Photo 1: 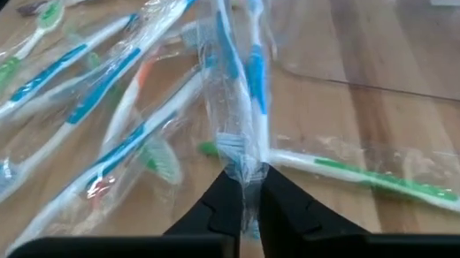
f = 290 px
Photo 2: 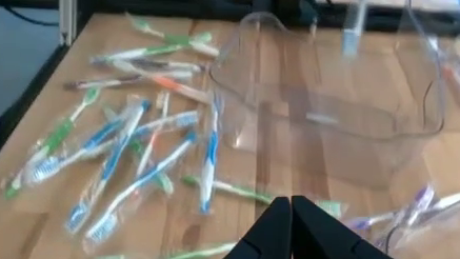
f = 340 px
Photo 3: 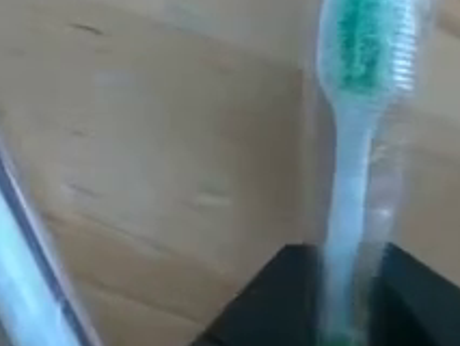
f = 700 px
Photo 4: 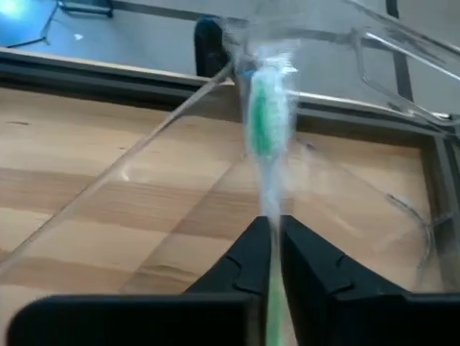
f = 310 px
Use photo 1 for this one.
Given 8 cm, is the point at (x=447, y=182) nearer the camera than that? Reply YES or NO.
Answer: NO
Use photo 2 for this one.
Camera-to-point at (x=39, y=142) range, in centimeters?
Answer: 43.3
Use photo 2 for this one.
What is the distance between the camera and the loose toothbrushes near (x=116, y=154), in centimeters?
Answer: 41.2
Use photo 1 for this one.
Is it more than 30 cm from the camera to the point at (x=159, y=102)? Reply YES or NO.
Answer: NO
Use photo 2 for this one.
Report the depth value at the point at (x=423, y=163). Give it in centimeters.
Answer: 41.8
